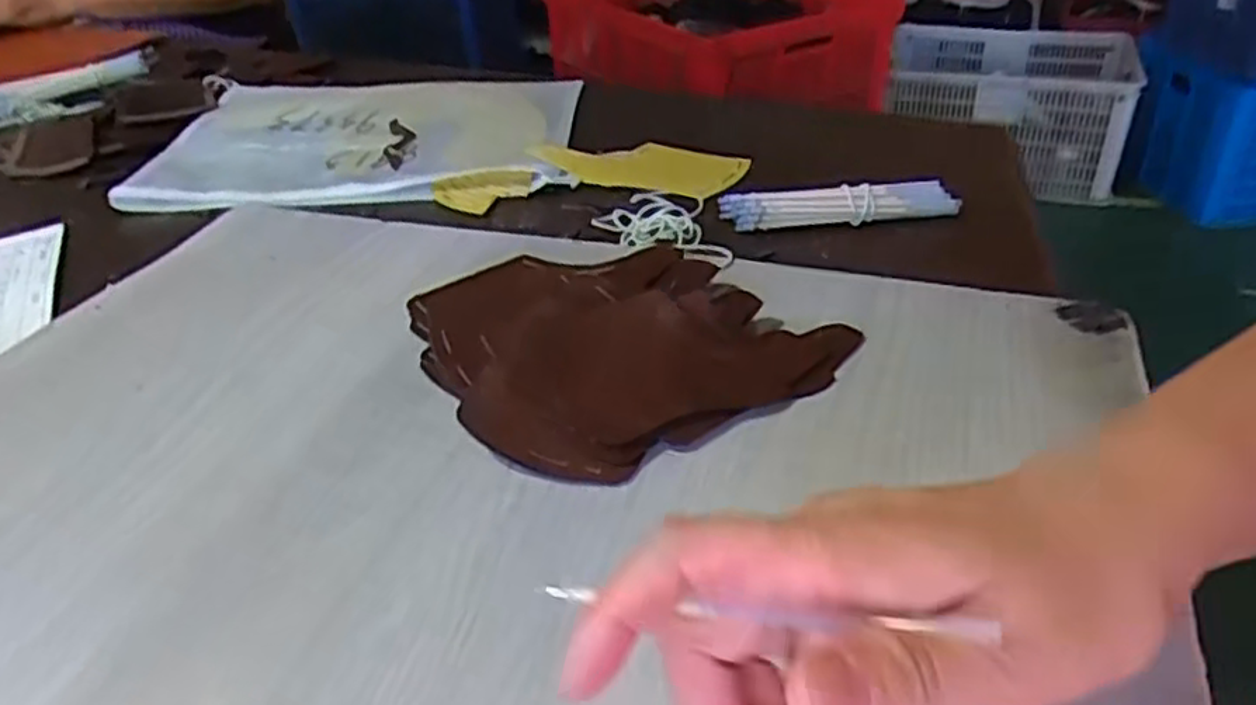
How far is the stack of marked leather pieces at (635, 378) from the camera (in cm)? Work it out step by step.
Edges: (424, 373), (863, 338)
True size ≈ 21.6 cm
Apparent size = sqrt((863 - 424)^2 + (373 - 338)^2) = 440 px
Focal length ≈ 890 px
Distance = focal length * true size / apparent size = 890 * 21.6 / 440 = 43.7 cm
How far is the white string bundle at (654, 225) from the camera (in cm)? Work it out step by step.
Edges: (590, 224), (730, 250)
True size ≈ 9.0 cm
Apparent size = sqrt((730 - 590)^2 + (250 - 224)^2) = 142 px
Distance = focal length * true size / apparent size = 890 * 9.0 / 142 = 56.4 cm
